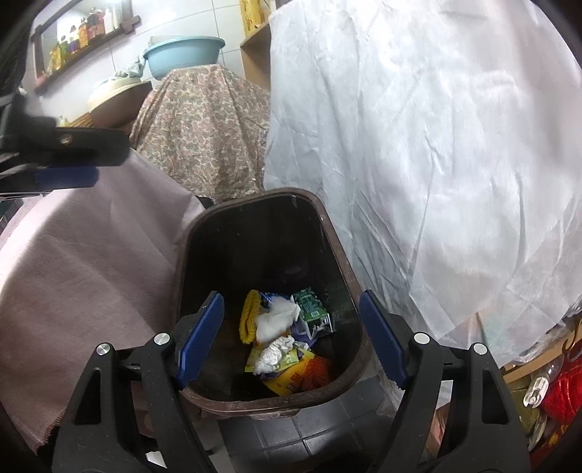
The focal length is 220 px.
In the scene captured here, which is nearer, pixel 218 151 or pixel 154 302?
pixel 154 302

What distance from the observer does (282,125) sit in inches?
19.10

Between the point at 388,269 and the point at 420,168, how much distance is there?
0.124 metres

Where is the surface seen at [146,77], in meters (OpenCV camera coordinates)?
(-0.616, -0.666, 0.614)

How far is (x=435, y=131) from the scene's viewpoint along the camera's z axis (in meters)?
0.136

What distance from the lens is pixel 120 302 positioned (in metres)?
0.160

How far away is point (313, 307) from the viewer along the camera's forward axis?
0.392 metres

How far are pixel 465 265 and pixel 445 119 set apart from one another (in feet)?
0.365

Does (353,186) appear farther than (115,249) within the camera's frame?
Yes

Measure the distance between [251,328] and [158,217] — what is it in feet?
0.888

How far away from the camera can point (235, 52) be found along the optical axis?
86.1 centimetres

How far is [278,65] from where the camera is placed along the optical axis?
0.405m

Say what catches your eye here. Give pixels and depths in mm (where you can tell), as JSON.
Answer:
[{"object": "desk cloth", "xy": [91, 255]}, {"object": "crumpled wad", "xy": [275, 355], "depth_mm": 350}, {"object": "green carton", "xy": [309, 309], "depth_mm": 389}, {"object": "yellow wrapper", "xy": [249, 317], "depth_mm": 408}, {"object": "tissue", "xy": [275, 322], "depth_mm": 394}]

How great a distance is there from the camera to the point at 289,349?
361 millimetres

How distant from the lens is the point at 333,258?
0.255 metres

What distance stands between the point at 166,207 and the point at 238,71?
0.993 m

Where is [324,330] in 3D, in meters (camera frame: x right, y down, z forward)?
(0.057, 0.167, 0.368)

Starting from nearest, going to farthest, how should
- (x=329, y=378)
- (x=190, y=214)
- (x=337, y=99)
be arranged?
(x=337, y=99), (x=329, y=378), (x=190, y=214)
